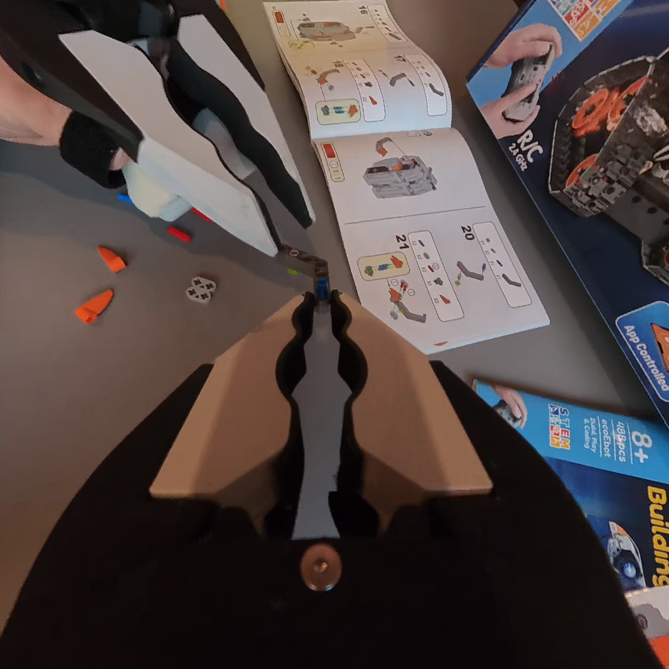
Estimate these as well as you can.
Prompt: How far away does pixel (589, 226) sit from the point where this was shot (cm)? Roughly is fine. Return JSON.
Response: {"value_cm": 22}

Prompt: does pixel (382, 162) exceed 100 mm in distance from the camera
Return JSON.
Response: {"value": true}

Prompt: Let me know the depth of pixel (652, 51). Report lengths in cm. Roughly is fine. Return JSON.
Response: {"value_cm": 19}

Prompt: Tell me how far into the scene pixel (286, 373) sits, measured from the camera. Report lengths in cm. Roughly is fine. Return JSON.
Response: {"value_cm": 10}

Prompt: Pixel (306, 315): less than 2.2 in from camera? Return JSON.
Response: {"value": false}

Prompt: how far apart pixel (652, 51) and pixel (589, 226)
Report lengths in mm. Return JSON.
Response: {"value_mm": 94}

